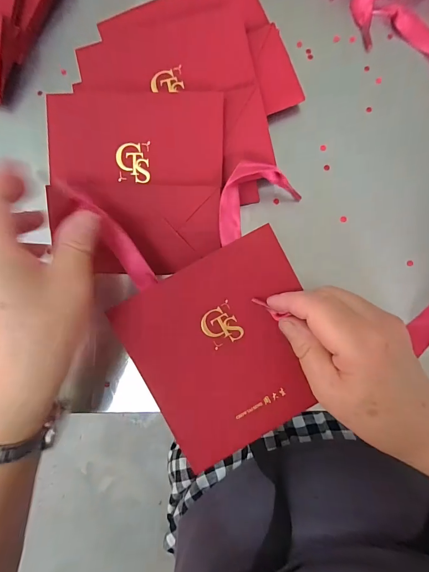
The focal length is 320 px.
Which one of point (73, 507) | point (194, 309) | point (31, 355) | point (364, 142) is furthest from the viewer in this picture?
point (73, 507)

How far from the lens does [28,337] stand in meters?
0.174

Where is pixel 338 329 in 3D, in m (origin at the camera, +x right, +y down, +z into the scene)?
(0.074, 0.026, 0.188)

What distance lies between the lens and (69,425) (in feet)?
3.304

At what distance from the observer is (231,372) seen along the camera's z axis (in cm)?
24.4

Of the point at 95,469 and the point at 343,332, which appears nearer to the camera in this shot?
the point at 343,332

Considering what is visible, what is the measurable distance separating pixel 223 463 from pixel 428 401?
0.255 m

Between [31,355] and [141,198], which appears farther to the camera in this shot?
[141,198]

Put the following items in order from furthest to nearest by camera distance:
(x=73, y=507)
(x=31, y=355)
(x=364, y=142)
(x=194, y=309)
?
(x=73, y=507) → (x=364, y=142) → (x=194, y=309) → (x=31, y=355)

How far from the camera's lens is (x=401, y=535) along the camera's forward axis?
267 millimetres

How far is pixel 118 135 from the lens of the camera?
25.3cm

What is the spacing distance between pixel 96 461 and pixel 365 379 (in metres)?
1.127

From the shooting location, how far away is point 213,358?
24.2 centimetres

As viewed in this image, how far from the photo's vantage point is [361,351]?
0.181 metres

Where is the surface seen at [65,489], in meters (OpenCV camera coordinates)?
(-0.481, 0.654, 1.016)

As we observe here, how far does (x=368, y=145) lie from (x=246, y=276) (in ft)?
0.657

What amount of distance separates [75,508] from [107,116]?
120.4cm

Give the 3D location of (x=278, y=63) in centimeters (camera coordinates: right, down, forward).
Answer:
(5.3, -18.3, 26.0)

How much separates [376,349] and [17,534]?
0.270 m

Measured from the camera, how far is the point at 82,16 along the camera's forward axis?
11.66 inches

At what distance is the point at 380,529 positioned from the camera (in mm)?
271

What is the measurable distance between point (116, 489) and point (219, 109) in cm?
122.5

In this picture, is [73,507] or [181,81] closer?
[181,81]
